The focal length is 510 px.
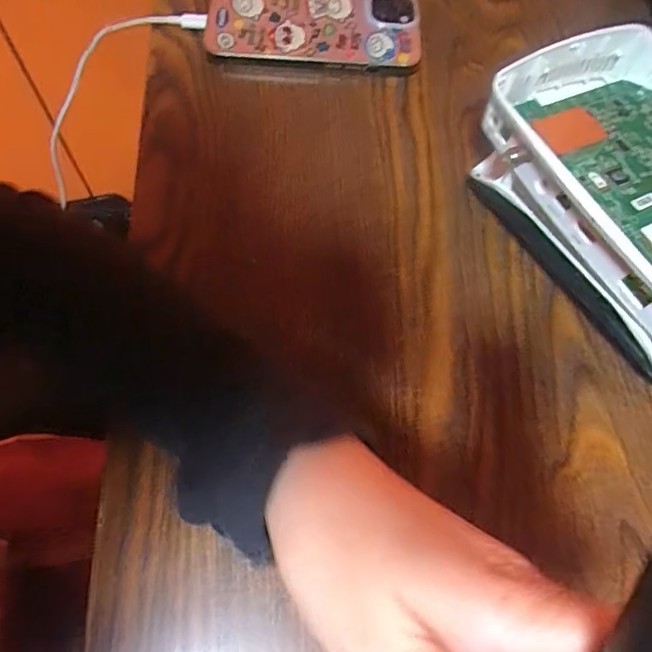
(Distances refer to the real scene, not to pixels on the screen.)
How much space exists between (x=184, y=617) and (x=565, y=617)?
16.5 centimetres

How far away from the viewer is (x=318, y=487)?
153 millimetres

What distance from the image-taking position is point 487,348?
0.916 ft

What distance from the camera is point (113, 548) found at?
229 mm

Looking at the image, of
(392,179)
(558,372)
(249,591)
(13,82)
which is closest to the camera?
(249,591)

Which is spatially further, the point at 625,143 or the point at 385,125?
the point at 385,125

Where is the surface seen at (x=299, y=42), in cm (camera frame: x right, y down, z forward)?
(-1.8, -18.8, 33.5)

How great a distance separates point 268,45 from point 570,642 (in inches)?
13.63

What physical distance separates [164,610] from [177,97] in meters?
0.289

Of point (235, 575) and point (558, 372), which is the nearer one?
point (235, 575)

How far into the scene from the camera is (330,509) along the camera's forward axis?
0.149 meters

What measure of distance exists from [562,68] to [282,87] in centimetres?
17.1

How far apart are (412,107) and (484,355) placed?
0.557 ft

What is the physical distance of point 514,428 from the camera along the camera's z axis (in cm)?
26.5

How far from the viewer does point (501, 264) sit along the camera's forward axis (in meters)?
0.297

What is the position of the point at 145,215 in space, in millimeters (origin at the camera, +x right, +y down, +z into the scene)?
(-101, -62, 281)

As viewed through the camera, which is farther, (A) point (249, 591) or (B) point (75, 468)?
(B) point (75, 468)

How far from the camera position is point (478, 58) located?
351 mm

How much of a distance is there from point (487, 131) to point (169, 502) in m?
0.252

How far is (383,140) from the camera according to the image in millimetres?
321

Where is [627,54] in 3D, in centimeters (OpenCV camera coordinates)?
(17.3, -15.7, 30.0)

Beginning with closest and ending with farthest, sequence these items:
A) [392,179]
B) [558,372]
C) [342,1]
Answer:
1. [558,372]
2. [392,179]
3. [342,1]

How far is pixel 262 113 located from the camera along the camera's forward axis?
1.067ft
